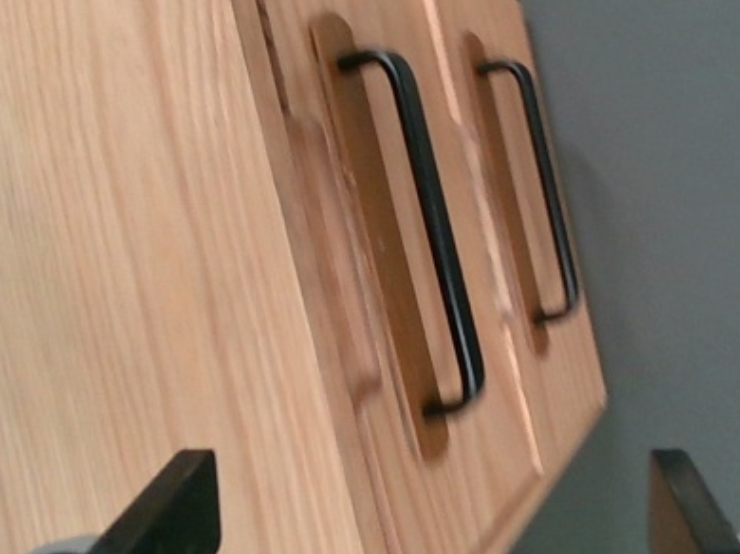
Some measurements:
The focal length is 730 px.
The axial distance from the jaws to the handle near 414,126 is 168 millimetres.
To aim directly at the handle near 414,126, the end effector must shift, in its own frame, up.
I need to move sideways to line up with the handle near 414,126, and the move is 15 millimetres left.
